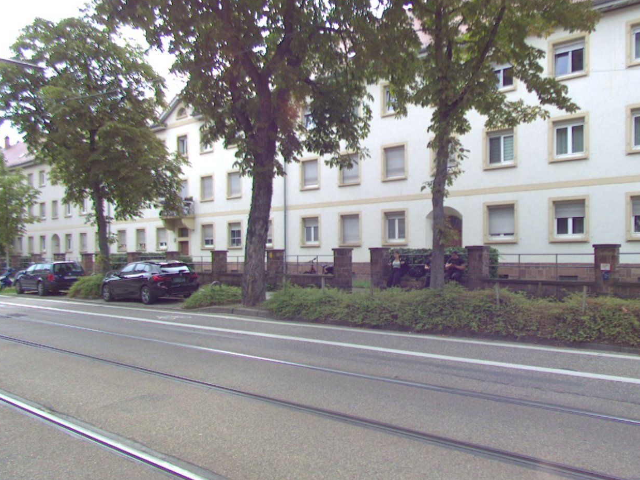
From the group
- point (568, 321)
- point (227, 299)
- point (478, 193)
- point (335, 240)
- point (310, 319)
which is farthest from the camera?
point (335, 240)

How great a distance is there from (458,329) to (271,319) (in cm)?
520

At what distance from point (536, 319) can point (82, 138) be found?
770 inches

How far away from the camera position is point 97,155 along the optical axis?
66.0 feet

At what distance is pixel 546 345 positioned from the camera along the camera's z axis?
8.41 meters

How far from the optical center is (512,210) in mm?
20314

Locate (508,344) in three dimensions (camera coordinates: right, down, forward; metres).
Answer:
(3.26, 1.75, 8.56)

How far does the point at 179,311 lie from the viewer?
1601 cm

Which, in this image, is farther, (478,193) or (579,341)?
(478,193)

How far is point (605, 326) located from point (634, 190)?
11379mm

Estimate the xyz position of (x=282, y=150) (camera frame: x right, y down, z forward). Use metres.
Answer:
(-1.24, -3.03, 18.25)

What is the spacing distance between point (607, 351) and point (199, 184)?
2989 cm

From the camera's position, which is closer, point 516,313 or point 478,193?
point 516,313

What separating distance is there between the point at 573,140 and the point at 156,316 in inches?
624

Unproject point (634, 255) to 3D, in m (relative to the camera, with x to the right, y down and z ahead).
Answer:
(10.98, 0.52, 17.00)

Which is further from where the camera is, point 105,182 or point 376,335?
point 105,182

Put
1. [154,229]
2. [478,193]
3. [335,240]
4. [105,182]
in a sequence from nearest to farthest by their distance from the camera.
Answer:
1. [478,193]
2. [105,182]
3. [335,240]
4. [154,229]

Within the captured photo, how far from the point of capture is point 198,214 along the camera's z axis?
34458 mm

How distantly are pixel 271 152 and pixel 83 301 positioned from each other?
1028cm

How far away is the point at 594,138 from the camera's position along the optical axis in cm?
1809

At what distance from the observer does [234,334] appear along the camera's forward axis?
10112mm

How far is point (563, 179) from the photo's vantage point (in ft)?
61.8

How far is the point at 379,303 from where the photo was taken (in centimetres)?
1123
